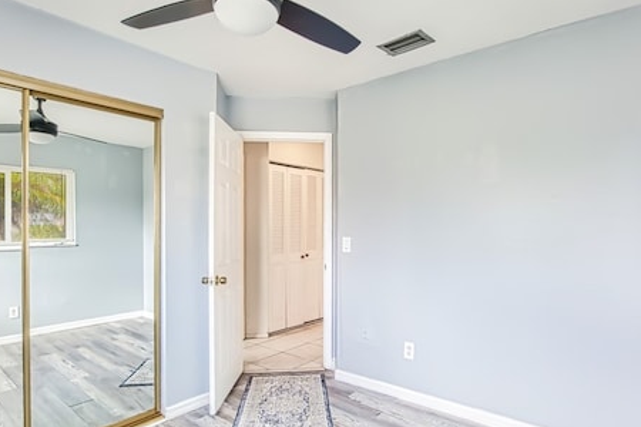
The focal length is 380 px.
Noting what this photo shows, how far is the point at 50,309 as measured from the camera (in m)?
2.31

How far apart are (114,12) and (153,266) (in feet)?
5.05

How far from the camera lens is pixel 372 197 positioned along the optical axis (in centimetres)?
305

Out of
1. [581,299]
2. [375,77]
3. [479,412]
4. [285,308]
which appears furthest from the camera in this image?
[285,308]

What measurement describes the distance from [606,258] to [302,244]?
339 cm

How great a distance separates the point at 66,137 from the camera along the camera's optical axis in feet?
7.79

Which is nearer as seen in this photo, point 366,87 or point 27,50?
point 27,50

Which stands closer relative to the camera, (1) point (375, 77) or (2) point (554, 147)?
(2) point (554, 147)

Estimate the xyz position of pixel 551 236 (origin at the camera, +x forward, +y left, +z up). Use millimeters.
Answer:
(2170, -1386, -143)

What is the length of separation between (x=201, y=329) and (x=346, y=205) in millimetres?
1487

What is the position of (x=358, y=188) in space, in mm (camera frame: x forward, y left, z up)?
(3142, -325, 199)

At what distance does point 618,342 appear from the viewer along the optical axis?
75.4 inches

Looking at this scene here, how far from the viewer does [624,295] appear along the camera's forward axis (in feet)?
6.27

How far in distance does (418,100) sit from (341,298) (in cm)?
172

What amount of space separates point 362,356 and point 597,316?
1.71 metres

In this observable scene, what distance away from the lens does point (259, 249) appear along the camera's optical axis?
4395 mm

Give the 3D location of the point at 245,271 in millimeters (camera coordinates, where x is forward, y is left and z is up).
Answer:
(4398, 837, -672)

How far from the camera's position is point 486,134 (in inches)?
97.0

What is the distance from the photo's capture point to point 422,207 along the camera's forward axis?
9.05ft

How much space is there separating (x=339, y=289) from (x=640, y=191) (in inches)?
85.9

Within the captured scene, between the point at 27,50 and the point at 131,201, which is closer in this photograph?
the point at 27,50

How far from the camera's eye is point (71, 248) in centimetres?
242

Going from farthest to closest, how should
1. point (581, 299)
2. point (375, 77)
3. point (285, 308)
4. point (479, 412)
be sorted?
point (285, 308), point (375, 77), point (479, 412), point (581, 299)
